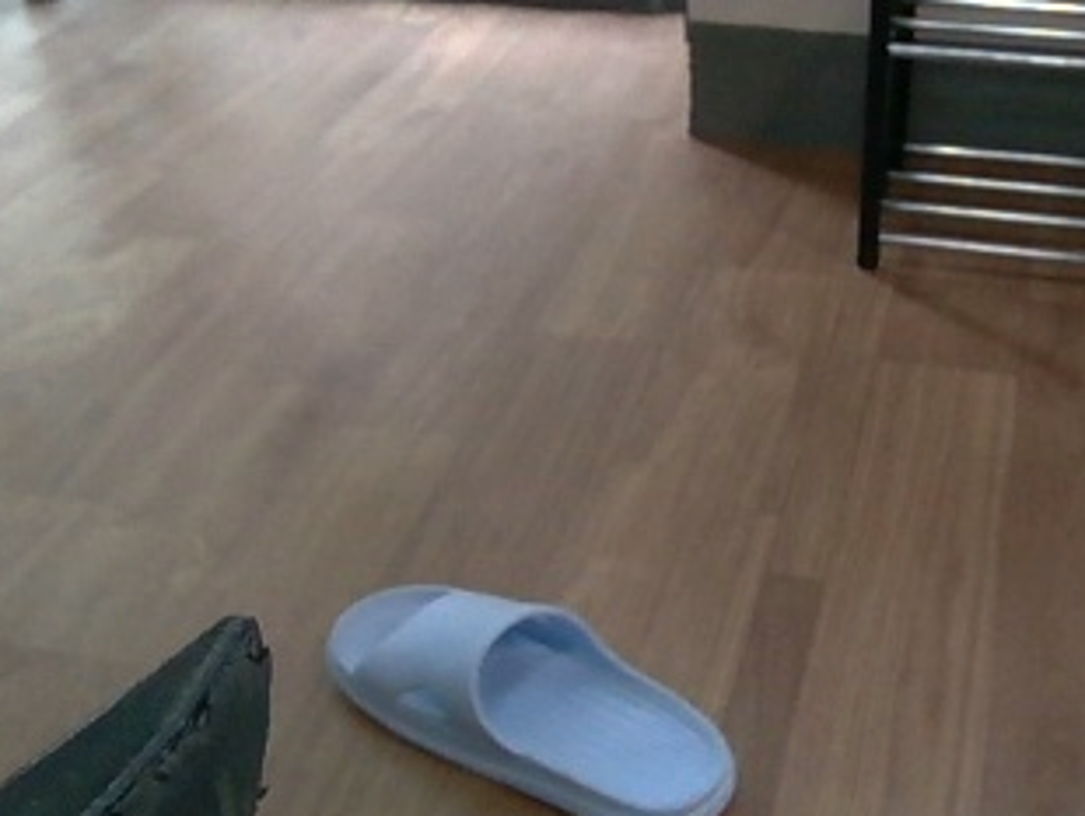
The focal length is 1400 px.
Q: The slipper near <509, 688>: how wide?
A: 9.0 centimetres.
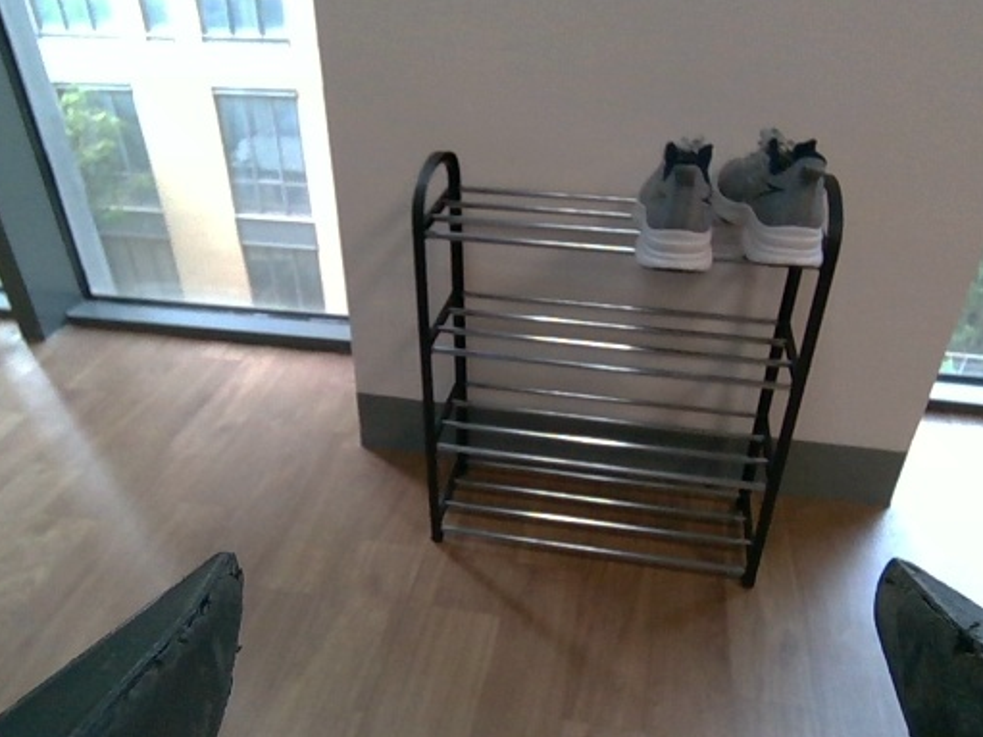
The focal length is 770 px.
Q: The shoe near <772, 195>: how wide?
A: 12.0 centimetres.
